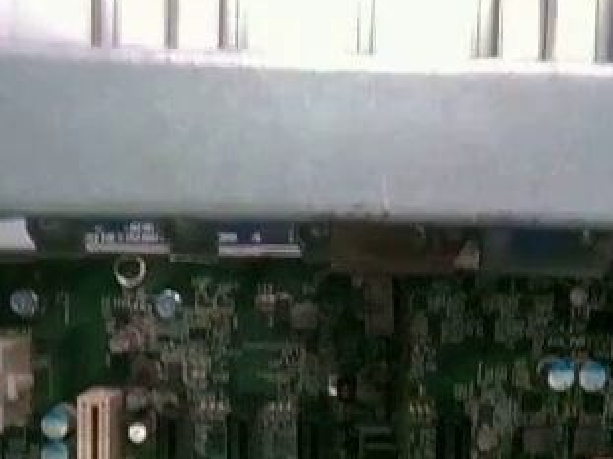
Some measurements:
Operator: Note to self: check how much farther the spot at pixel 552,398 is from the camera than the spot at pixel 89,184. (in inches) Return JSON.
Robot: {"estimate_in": 5.7}
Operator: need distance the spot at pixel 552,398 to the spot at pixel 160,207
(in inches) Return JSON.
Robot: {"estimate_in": 7.0}
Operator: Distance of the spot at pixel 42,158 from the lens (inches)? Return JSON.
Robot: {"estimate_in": 3.1}
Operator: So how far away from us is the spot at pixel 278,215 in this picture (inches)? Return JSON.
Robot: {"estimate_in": 3.1}
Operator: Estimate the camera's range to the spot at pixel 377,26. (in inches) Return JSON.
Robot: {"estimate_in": 9.7}
